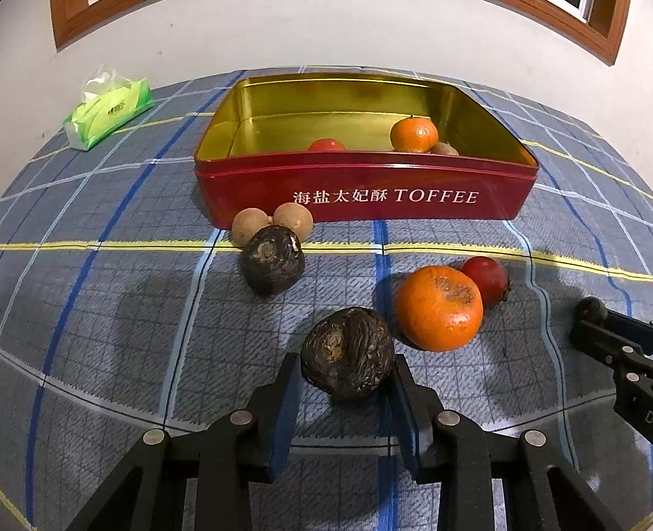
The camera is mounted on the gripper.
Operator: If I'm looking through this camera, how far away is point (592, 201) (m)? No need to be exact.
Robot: Its depth is about 0.24 metres.
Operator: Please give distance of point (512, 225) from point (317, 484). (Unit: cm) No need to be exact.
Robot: ~21 centimetres
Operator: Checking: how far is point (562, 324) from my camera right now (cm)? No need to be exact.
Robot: Maybe 14 centimetres.
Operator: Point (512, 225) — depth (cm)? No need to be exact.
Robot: 20 centimetres from the camera.
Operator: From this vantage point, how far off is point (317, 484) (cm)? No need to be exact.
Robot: Point (317, 484) sits about 10 centimetres away.
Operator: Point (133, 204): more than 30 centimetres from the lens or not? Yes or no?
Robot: no
